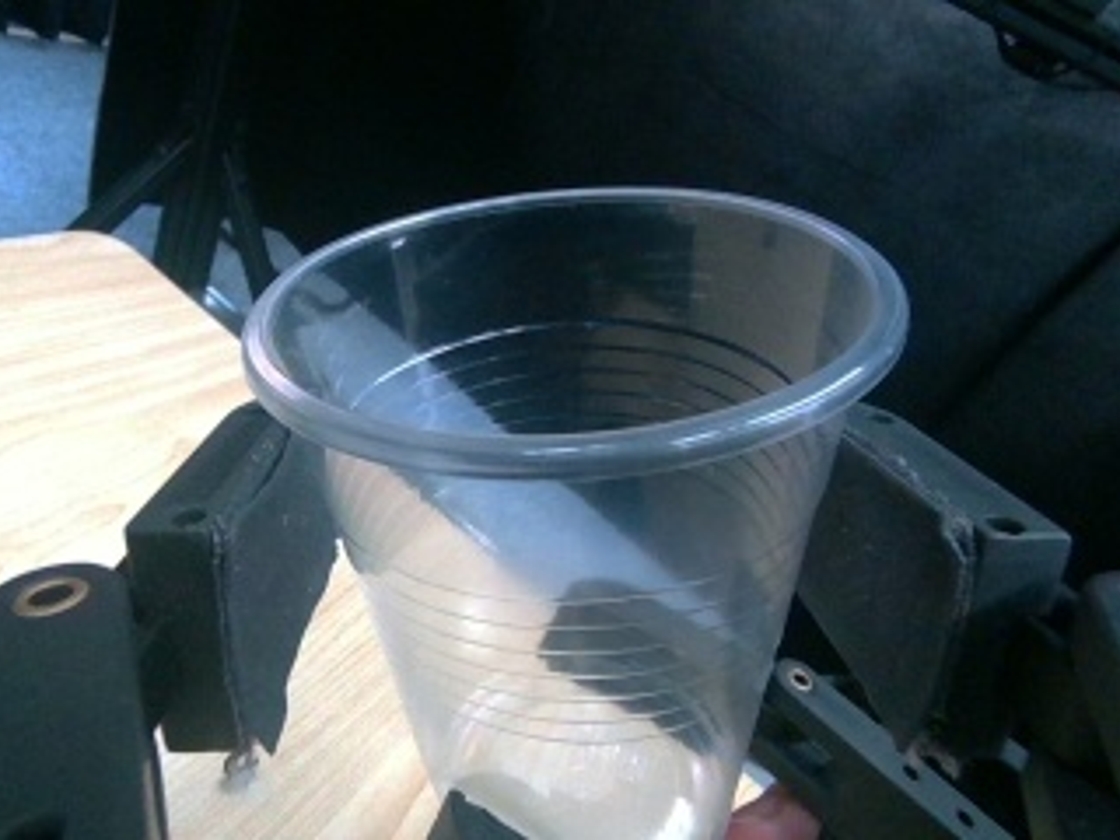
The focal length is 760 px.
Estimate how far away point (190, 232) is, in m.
1.389
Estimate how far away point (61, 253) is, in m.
0.430
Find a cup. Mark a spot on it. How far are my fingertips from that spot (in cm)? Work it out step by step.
Where the fingertips would meet: pixel (551, 471), depth ≈ 11.4 cm
Cup: pixel (586, 509), depth ≈ 6.6 cm
Ahead = object depth - fingertip depth = 6.6 - 11.4 = -4.8 cm
Right of the fingertips ≈ -0.1 cm
Down from the fingertips ≈ 0.0 cm
Straight-line distance = √(ahead² + right² + down²) = √((-4.8)² + (-0.1)² + 0.0²) = 4.8 cm
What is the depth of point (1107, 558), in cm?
86.2
